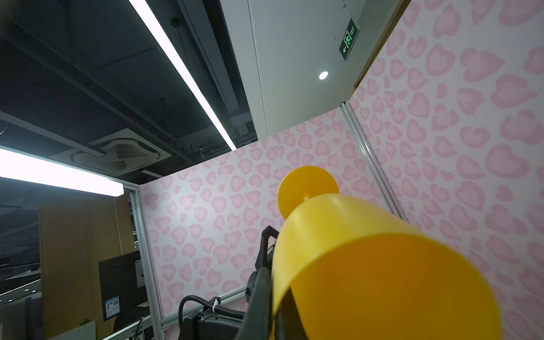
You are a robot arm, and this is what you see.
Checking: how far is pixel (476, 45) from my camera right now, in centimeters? 39.9cm
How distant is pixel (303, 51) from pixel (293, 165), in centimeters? 163.1cm
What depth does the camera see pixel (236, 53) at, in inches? 70.0in
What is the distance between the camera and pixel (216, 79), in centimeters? 257.6cm
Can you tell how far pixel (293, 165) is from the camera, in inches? 34.3in
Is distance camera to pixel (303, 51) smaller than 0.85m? Nope
